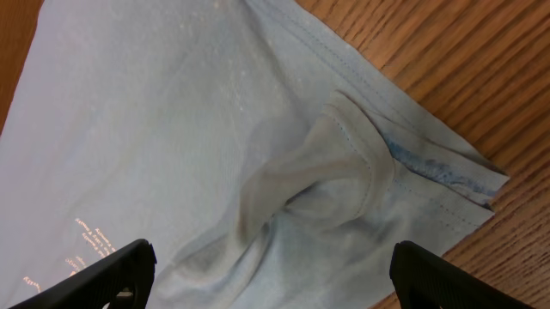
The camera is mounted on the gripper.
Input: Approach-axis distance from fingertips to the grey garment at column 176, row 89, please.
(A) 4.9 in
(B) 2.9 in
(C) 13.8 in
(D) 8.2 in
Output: A
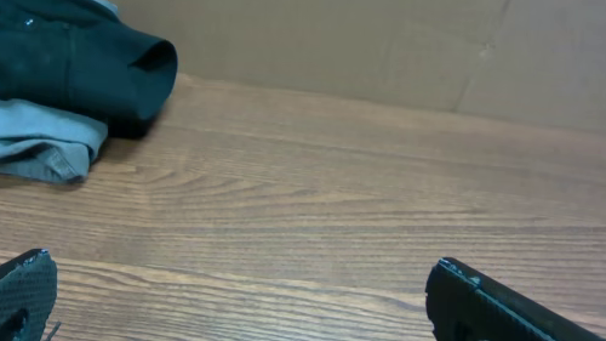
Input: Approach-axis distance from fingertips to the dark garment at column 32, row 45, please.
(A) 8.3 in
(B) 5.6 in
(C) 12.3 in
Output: C
